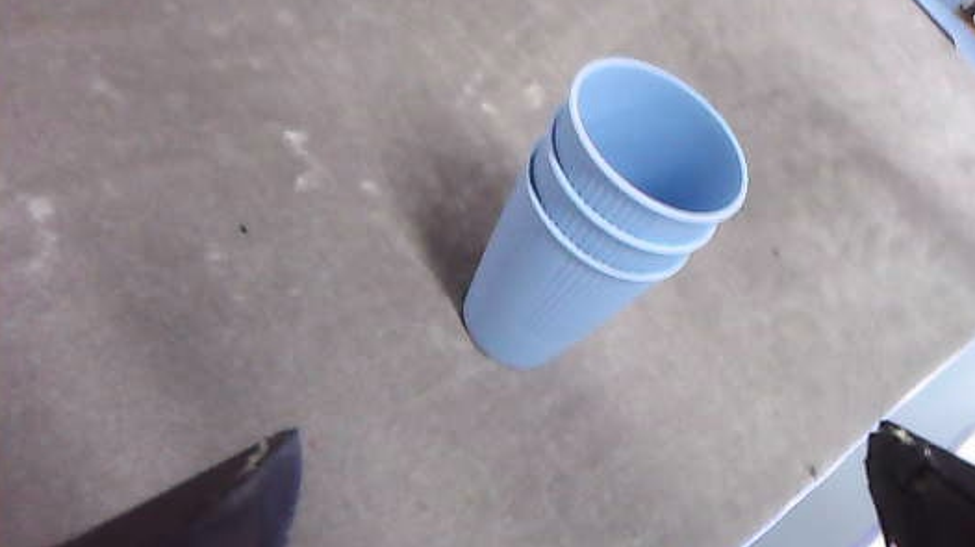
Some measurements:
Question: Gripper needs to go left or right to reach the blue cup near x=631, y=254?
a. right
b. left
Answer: a. right

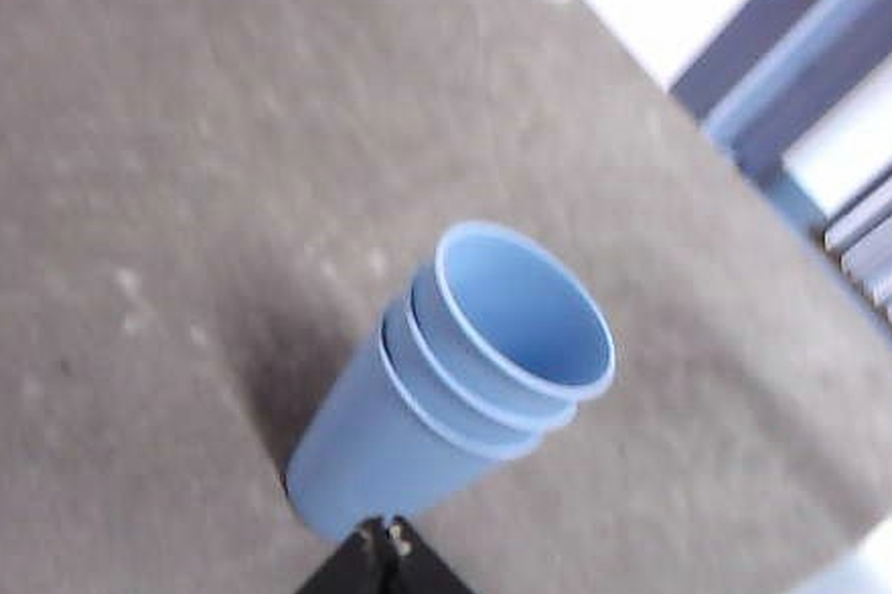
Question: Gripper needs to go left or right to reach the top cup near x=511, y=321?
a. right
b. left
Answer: a. right

